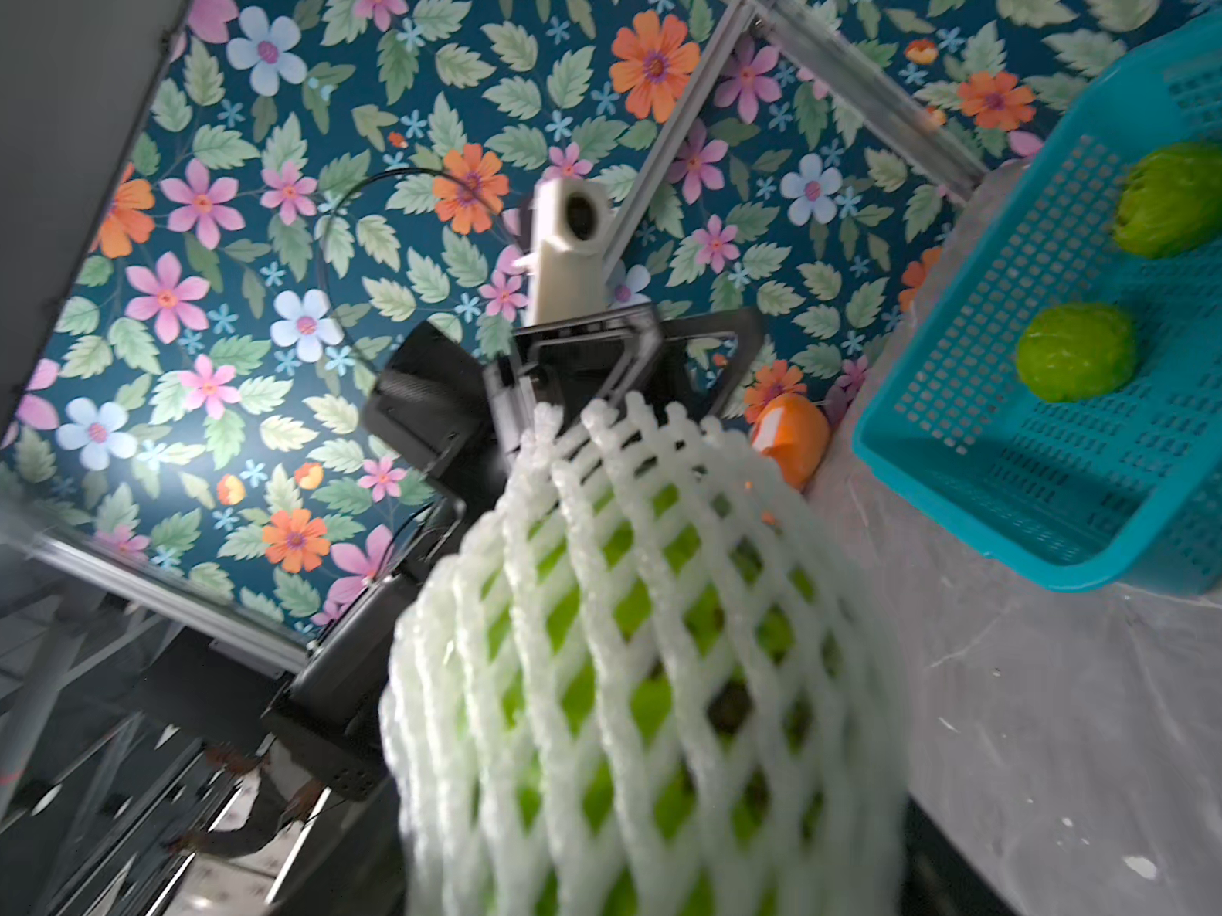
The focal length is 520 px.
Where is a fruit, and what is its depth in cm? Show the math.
Location: (1181, 204)
Endpoints: (1157, 151), (1194, 246)
Apparent size = sqrt((1194 - 1157)**2 + (246 - 151)**2) = 102 px
Real size ~ 7.1 cm
Depth = focal length * real size / apparent size = 520 * 7.1 / 102 = 36.2 cm
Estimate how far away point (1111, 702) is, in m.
0.31
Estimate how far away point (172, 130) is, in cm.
61.6
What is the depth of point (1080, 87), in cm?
53.6
